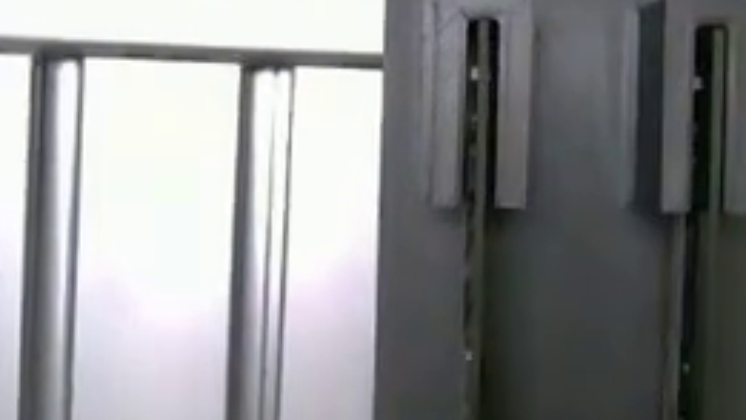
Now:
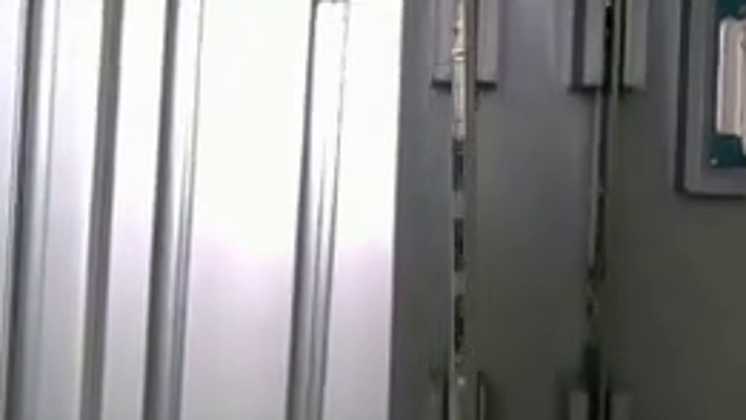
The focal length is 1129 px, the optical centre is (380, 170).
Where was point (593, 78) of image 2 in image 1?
[675, 200]
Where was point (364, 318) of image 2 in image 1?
out of view
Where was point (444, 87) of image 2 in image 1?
[445, 210]
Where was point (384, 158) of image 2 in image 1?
[357, 309]
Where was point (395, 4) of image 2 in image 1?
[371, 81]
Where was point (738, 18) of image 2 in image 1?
out of view
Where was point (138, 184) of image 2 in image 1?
out of view
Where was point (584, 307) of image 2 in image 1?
out of view
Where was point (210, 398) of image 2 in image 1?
out of view
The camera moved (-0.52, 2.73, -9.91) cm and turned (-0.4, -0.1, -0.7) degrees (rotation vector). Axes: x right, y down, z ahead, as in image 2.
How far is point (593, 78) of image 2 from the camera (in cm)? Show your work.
Match in image 1: (675, 200)
Lens distortion: small
Corrected for the turn = (675, 200) rotated by (0.4, 0.1, 0.7) degrees = (677, 196)
Disparity in y = 196 - 78 = 118 px
Pixels from centre = 196 - 170 = 26 px
Depth = (focal length · move down - pixels from centre · move ahead) / disparity = (1129 · 2.73 - 26 · (-9.91)) / 118 = (3082.17 - (-257.66)) / 118 = 3339.83 / 118 = 28.3 cm
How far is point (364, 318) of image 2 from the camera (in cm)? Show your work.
Match in image 1: out of view, so can't triangulate
Depth ≈ 30.6 cm
